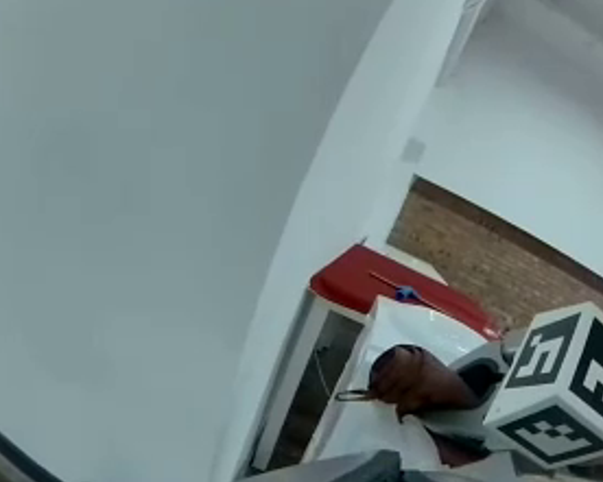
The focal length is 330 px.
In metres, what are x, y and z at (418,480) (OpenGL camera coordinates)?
(0.032, -0.072, -0.078)

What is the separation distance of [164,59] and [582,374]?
24.19 inches

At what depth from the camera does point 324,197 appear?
61.7cm

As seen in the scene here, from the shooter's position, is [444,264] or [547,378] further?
[444,264]

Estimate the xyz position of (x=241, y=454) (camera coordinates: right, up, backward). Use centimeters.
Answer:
(-19.4, -57.2, -80.8)

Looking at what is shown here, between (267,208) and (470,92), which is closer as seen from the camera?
(267,208)

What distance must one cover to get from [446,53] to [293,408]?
2313 millimetres

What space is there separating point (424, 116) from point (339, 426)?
282.7 centimetres

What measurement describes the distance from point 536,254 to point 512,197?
0.589 m

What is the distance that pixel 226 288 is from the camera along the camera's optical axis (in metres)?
0.491

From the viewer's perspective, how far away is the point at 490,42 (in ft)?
8.092

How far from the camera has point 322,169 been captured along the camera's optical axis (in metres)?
0.507

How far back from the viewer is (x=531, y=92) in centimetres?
238.3

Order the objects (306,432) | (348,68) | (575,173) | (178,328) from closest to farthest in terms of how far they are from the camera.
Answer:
1. (348,68)
2. (178,328)
3. (306,432)
4. (575,173)

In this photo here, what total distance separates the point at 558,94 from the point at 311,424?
3.232m

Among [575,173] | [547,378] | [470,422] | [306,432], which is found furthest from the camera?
[575,173]

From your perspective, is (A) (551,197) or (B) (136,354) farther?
(A) (551,197)

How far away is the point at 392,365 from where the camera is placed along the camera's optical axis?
0.258 metres

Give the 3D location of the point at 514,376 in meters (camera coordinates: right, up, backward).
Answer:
(0.132, -0.083, -0.165)

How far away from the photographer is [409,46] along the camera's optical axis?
699 mm

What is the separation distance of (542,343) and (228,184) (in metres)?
0.425

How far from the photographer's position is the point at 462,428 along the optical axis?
0.694 feet

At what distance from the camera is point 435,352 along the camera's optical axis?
358 millimetres
